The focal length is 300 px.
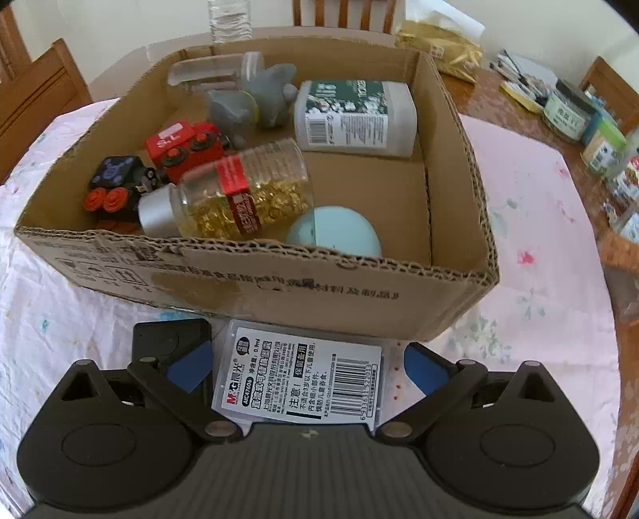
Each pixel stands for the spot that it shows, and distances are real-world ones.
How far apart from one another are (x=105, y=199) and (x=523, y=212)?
32.6 cm

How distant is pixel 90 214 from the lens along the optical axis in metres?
0.177

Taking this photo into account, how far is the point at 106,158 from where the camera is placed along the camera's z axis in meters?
0.175

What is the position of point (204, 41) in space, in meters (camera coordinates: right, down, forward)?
(-0.202, -0.441, 0.408)

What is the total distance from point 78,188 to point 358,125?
20.4 cm

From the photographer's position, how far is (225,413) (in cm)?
14.0

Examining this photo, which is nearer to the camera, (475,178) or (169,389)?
(169,389)

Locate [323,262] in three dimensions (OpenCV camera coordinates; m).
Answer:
(0.004, -0.004, 0.093)

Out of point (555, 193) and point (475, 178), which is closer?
point (475, 178)

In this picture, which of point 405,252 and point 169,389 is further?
point 405,252

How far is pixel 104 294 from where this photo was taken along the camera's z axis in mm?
175

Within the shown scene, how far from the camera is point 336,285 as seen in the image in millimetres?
104

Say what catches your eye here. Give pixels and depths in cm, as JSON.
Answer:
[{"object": "green-labelled bottle", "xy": [356, 118], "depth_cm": 17.5}, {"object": "black square block", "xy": [172, 339], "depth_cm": 15.4}, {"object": "pale blue ball", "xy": [334, 238], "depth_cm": 14.9}, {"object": "red toy train", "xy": [182, 150], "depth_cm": 17.2}, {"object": "cardboard box", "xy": [280, 288], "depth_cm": 11.3}, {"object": "white-labelled flat case", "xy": [300, 381], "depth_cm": 14.3}]

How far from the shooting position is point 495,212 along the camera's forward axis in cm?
20.5

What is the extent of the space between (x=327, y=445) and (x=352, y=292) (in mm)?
63

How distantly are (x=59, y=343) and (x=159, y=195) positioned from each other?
14.1cm

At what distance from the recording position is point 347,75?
0.245 m

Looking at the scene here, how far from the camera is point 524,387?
0.067m
